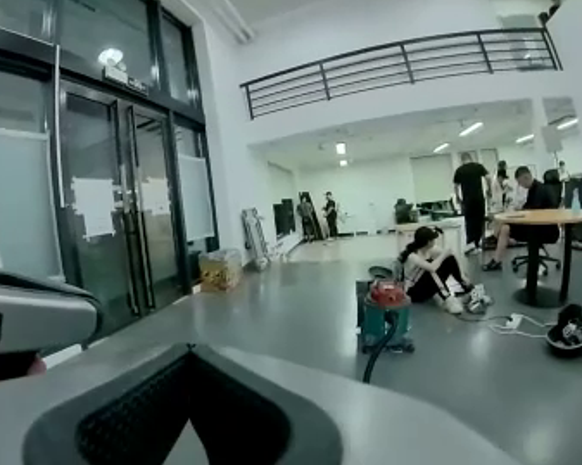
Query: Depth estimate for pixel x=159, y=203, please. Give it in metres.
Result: 2.851 m
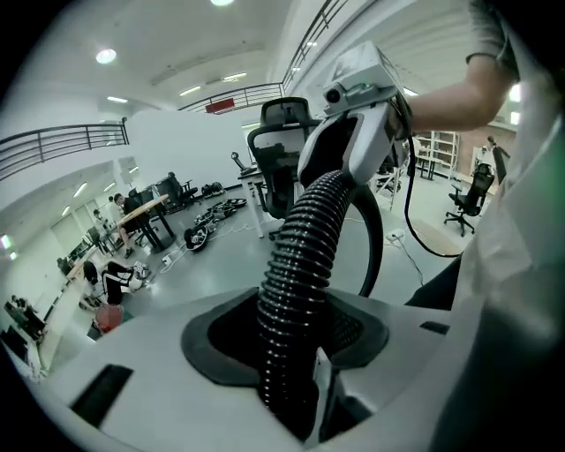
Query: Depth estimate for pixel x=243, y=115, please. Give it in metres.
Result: 4.342 m
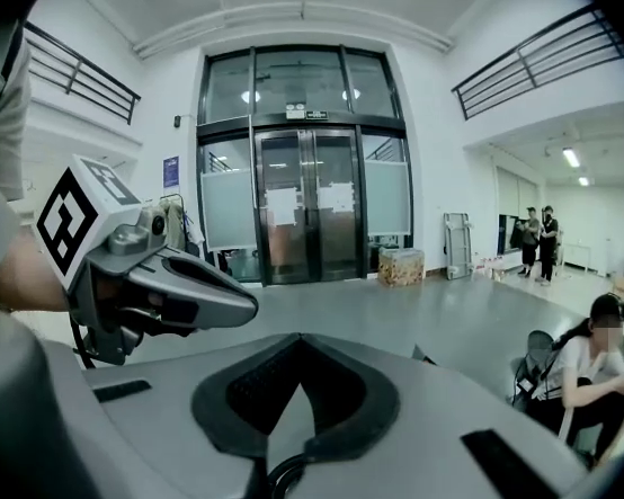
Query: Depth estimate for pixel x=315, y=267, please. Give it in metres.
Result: 2.798 m
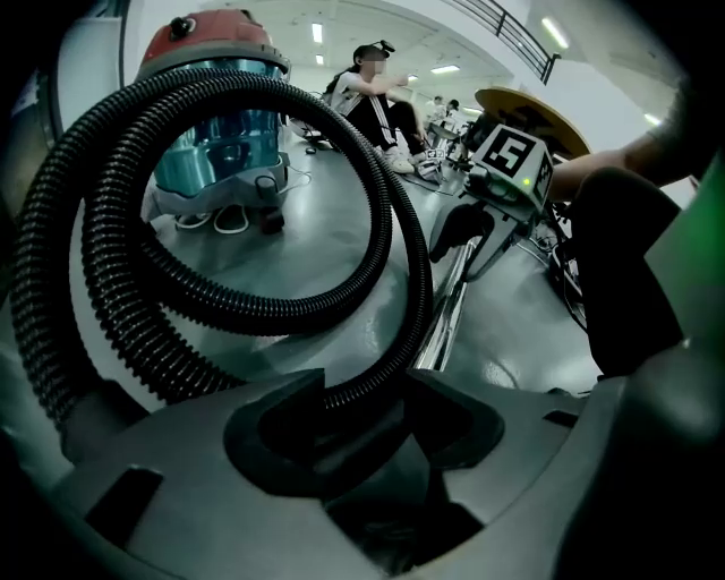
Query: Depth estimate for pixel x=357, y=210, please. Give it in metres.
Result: 0.436 m
